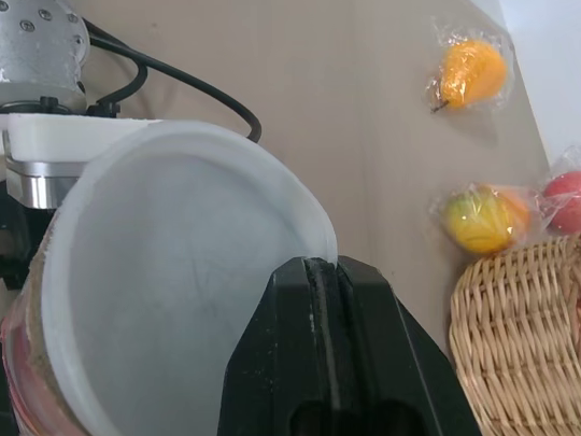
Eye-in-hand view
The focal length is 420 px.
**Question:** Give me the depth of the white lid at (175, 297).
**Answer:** 3.8 in

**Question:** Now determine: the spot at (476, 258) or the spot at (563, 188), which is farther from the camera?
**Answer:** the spot at (563, 188)

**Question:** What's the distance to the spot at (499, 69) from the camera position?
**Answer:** 19.4 in

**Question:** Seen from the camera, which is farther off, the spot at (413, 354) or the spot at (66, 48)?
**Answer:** the spot at (66, 48)

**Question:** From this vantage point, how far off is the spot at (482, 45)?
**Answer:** 19.4 in

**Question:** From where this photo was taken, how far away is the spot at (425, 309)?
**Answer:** 14.2 in

